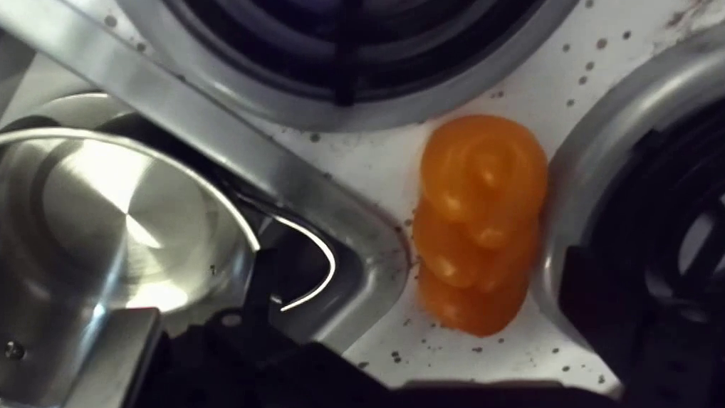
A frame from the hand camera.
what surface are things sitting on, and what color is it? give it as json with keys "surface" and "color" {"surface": "stovetop", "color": "white with dark specks"}
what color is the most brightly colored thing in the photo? orange
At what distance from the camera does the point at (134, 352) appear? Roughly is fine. 97 mm.
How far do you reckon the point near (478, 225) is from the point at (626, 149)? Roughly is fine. Estimated: 51 mm.
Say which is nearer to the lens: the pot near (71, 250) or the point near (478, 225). That's the point near (478, 225).
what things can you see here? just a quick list silver pot, shiny orange lumpy object, coil burners
